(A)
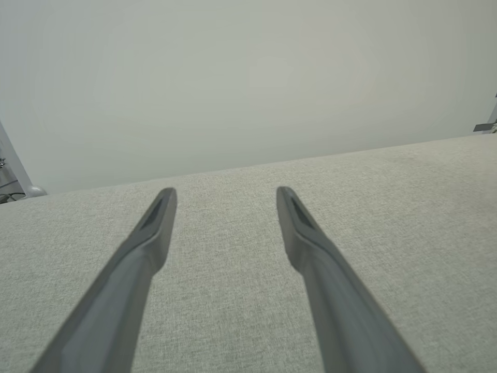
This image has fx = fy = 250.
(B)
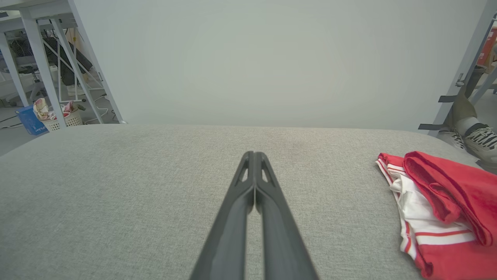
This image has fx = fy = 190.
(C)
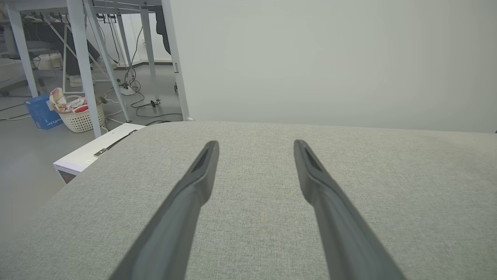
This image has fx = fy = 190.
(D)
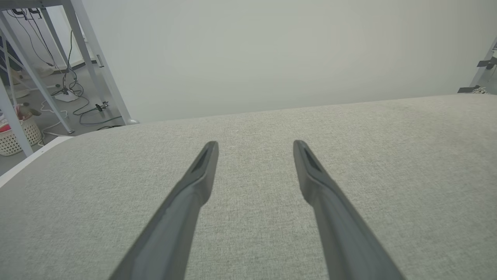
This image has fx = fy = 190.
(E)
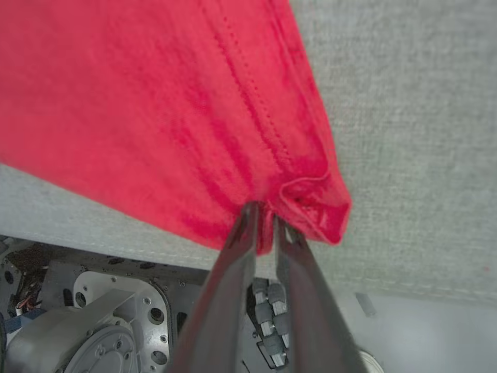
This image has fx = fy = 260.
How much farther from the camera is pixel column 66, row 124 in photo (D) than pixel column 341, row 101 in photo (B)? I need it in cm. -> 48.0 centimetres
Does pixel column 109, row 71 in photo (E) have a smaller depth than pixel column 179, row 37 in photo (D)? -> yes
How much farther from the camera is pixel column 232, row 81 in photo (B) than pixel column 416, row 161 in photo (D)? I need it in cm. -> 41.4 centimetres
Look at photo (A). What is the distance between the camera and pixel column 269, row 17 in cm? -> 46.1 centimetres
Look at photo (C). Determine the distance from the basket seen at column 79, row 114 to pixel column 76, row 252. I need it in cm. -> 132.8 centimetres
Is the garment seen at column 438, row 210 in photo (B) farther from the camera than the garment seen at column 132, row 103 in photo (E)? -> yes
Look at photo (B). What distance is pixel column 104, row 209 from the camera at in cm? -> 26.9 centimetres
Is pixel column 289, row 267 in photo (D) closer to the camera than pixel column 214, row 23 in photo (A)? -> yes
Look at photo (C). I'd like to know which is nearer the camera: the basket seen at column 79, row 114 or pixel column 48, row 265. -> pixel column 48, row 265
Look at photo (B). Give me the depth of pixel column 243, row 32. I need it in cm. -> 56.0 centimetres
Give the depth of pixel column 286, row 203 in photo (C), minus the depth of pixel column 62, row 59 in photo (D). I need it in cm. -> -165.5 centimetres
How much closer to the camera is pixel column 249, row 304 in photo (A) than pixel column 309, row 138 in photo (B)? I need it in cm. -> 22.4 centimetres
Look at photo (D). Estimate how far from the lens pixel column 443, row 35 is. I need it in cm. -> 52.2 centimetres
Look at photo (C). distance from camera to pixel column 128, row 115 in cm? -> 132.1 centimetres
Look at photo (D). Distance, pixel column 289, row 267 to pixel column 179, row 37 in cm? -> 55.4 centimetres
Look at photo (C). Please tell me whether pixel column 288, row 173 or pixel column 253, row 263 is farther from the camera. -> pixel column 288, row 173
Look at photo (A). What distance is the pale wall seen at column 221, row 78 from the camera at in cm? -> 50.3 centimetres
